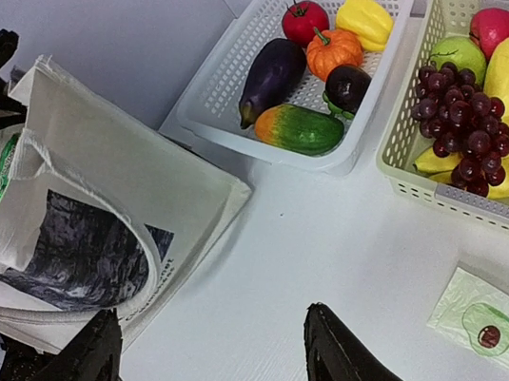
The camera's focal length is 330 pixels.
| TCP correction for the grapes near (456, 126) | right: 0.220m / up: 0.010m |
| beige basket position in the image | (410, 93) |
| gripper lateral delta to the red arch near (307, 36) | not in this picture |
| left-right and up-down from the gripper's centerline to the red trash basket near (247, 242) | can't see any red trash basket |
